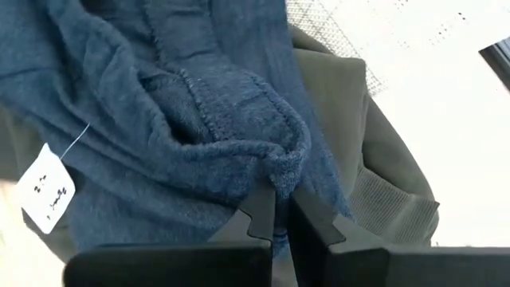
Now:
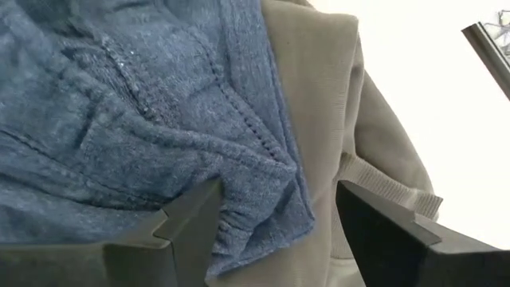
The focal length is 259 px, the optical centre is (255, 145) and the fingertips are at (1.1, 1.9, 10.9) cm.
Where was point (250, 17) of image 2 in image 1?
[288, 62]
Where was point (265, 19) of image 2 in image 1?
[299, 63]
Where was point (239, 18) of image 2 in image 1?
[281, 64]
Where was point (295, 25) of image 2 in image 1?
[320, 66]
